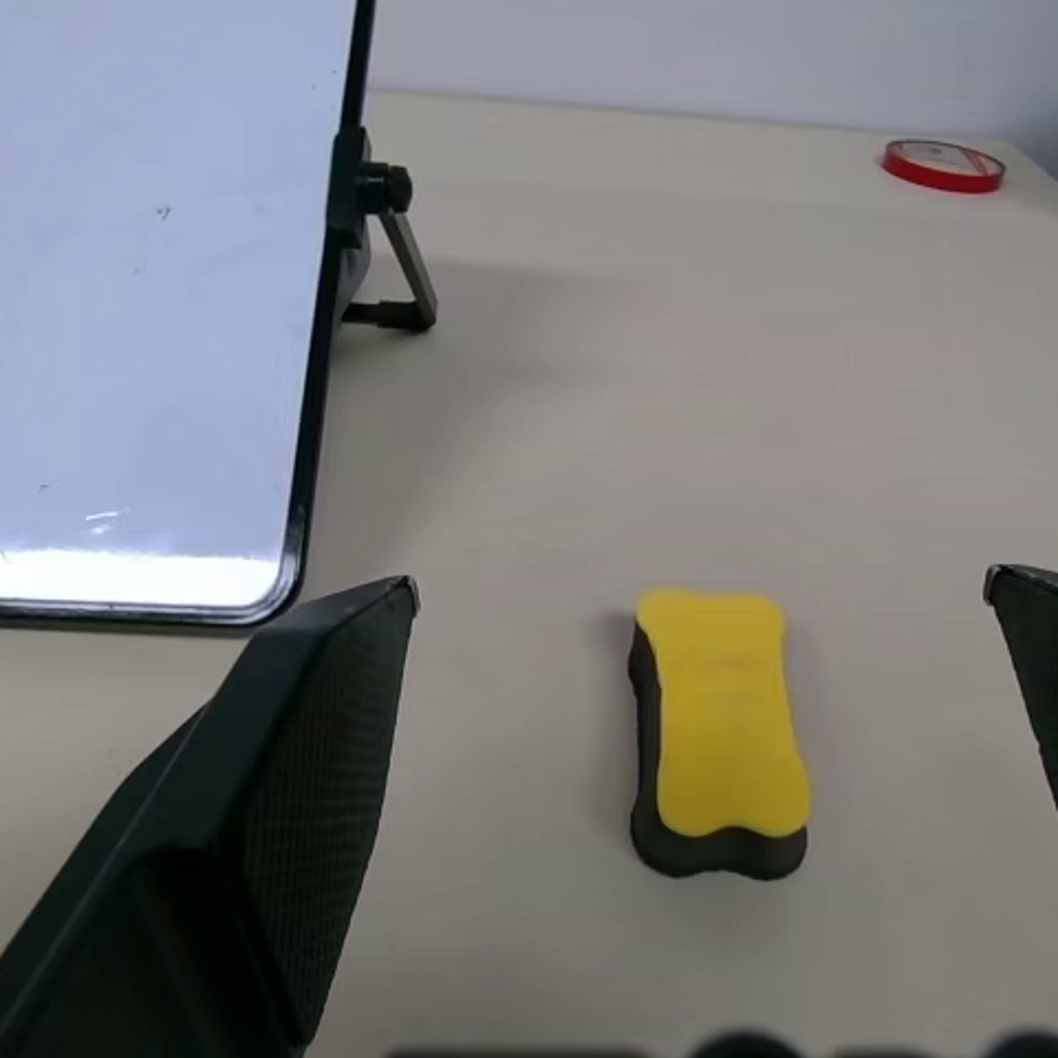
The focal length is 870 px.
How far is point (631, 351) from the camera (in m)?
0.35
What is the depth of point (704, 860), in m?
0.18
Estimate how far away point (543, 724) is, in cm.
21.0
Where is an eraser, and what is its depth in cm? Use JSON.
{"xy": [719, 730], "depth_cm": 19.0}
